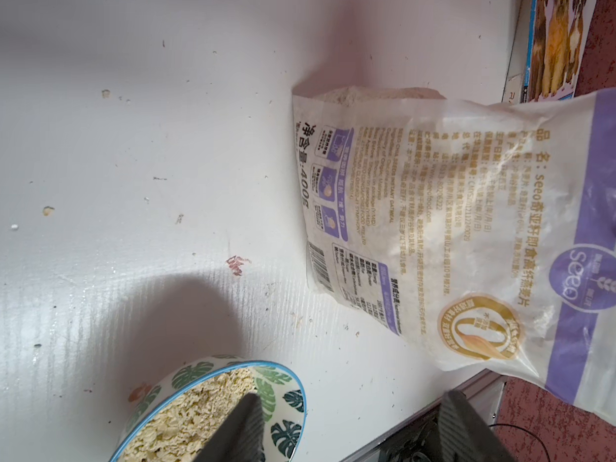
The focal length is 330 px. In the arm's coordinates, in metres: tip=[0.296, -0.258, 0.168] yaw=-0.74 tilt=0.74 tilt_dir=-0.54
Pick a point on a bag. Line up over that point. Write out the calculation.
Bag: pixel (471, 208)
Spot straight below the gripper: (184, 242)
Gap right in the picture ≈ 0.091 m
Gap up in the picture ≈ 0.033 m
Picture right, in the arm's axes = (cos(yaw), sin(yaw)) = (cos(-0.74), sin(-0.74)) = (0.738, -0.674)
Picture up, in the arm's axes = (-sin(yaw), cos(yaw)) = (0.674, 0.738)
Move = gap right * picture right + gap up * picture up = 0.091 * (0.738, -0.674) + 0.033 * (0.674, 0.738) = (0.089, -0.037) m
New position = tip + move = (0.296, -0.258) + (0.089, -0.037) = (0.385, -0.295) m
Length of the move = sqrt(0.089^2 + (-0.037)^2) = 0.096 m
Already lined up (within 0.02 m)? 0.096 >= 0.02, so no
